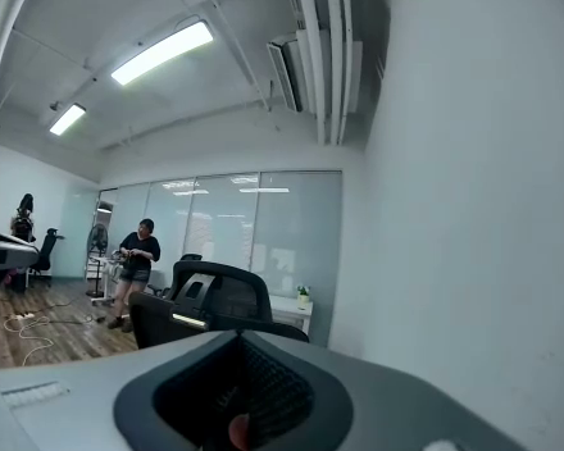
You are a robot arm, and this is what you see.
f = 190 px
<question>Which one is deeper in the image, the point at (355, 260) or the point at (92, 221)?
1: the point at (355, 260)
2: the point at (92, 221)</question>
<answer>2</answer>
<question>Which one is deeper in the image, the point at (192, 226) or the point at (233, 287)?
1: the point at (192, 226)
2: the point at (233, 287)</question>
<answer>1</answer>
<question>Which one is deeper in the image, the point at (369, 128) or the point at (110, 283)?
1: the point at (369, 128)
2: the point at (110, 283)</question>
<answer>2</answer>
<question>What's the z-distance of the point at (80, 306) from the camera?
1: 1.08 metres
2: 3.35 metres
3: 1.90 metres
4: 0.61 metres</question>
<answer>3</answer>
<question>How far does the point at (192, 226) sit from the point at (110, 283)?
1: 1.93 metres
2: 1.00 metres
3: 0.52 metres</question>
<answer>1</answer>
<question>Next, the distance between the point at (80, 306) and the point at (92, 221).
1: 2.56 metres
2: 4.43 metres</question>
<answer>1</answer>
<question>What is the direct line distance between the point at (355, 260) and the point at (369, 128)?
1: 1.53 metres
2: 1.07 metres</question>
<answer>1</answer>
